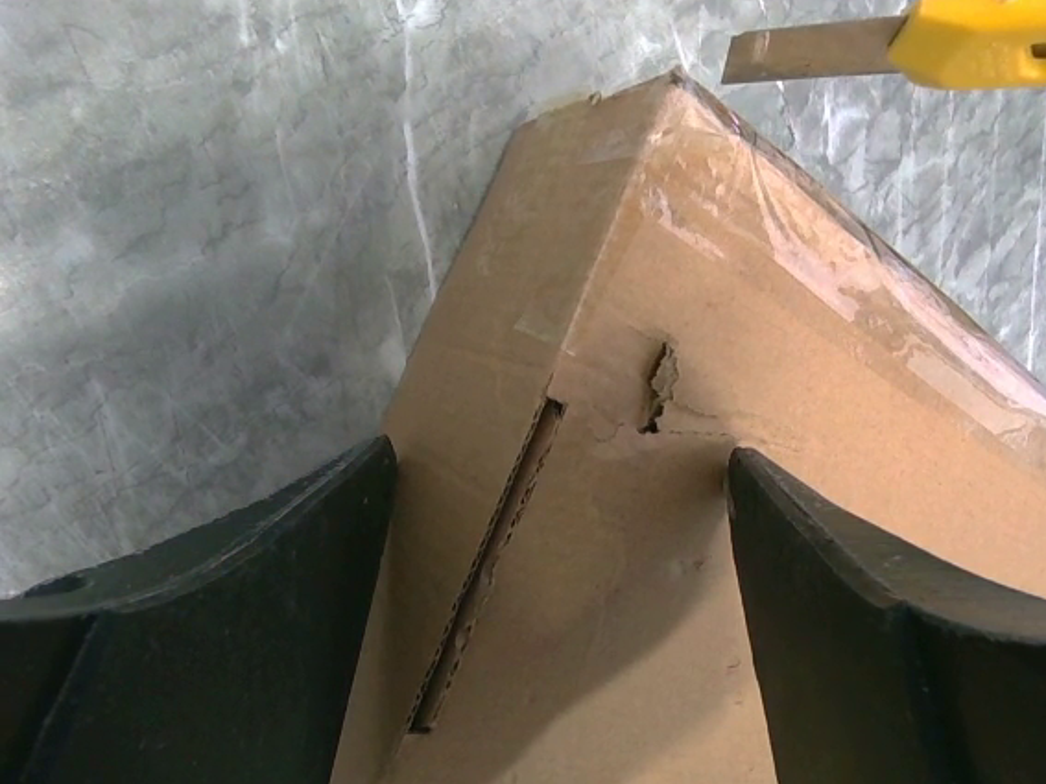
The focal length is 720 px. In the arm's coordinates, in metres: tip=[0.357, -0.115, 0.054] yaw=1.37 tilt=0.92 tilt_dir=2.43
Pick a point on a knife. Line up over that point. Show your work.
Knife: pixel (1034, 21)
Going straight down, the gripper lands at: (559, 461)
Error right in the image ≈ 0.023 m
Error up in the image ≈ 0.068 m
Image right, in the arm's axes = (cos(yaw), sin(yaw)) = (cos(1.37), sin(1.37)) = (0.199, 0.980)
Image up, in the arm's axes = (-sin(yaw), cos(yaw)) = (-0.980, 0.199)
Move = error right · image right + error up · image up = 0.023 · (0.199, 0.980) + 0.068 · (-0.980, 0.199) = (-0.062, 0.036) m
Goal = tip + move = (0.357, -0.115) + (-0.062, 0.036) = (0.295, -0.079) m
Distance to move = √((-0.062)² + 0.036²) = 0.072 m
Lined up before the move (within 0.02 m)? 0.072 ≥ 0.02, so no
